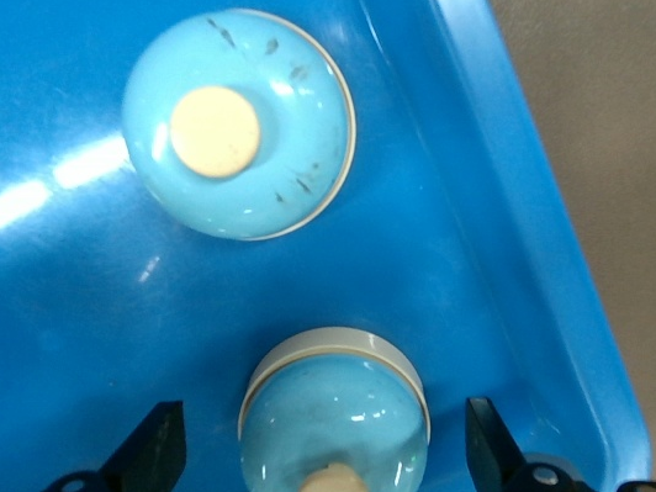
In this picture, how far from the camera is the bell seen at x=332, y=423 (cm)? Digits only.
Answer: 13.4
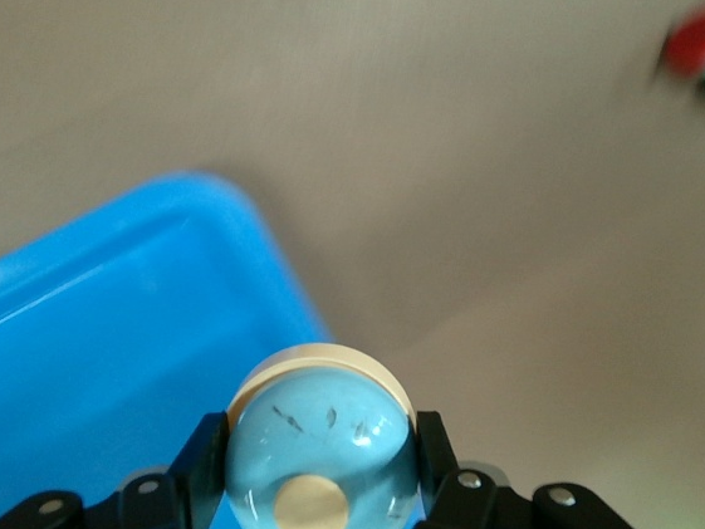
In this picture, how far from the camera is the point at x=404, y=441 (cm)? Digits only.
Answer: 13.6
